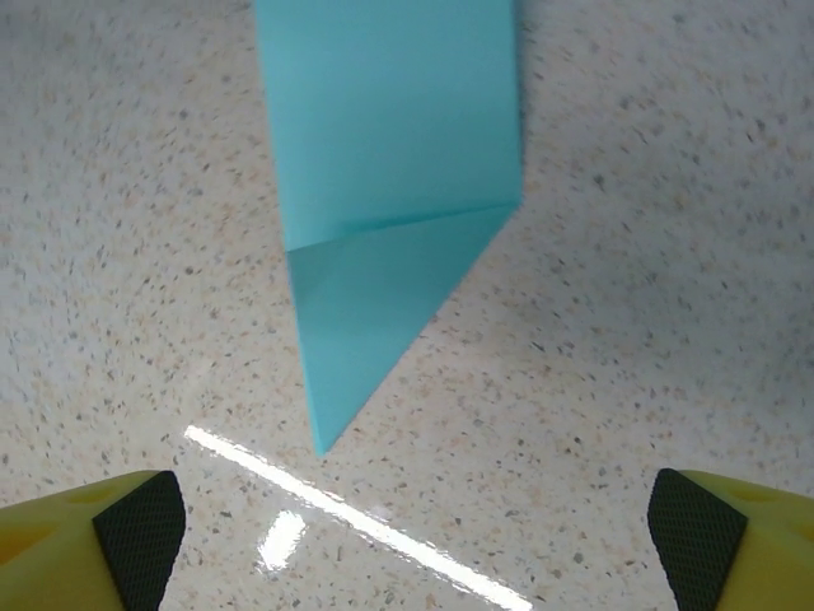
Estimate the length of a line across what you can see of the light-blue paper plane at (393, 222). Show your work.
Physical size: about 9.2 cm
Opposite edges: (284, 227), (506, 218)
Size in the image = sqrt((506 - 284)^2 + (227 - 218)^2) = 222 px
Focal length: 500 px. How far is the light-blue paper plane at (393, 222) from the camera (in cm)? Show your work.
Depth = focal length * physical size / size in the image = 500 * 9.2 / 222 = 20.7 cm
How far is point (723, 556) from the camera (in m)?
0.072
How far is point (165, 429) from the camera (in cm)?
22.8
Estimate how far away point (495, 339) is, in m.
0.198
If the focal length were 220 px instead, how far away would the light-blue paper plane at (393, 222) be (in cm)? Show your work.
Depth = focal length * physical size / size in the image = 220 * 9.2 / 222 = 9.1 cm
